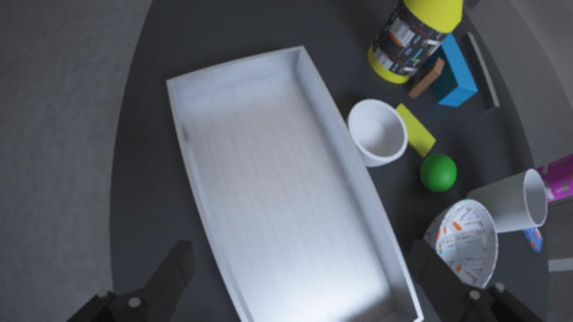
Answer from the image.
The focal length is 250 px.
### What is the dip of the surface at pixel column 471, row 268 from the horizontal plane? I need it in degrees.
66

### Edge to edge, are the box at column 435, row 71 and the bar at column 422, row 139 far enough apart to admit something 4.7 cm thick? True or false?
false

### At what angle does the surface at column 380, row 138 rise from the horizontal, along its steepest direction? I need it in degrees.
0

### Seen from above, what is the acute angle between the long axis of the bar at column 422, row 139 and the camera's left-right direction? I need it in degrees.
46

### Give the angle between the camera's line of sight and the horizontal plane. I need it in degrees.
71

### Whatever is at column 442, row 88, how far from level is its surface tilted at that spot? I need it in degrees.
90

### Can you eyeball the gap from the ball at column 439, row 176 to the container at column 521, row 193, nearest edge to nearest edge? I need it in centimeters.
4.6

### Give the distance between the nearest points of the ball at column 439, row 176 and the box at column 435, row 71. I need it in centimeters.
8.0

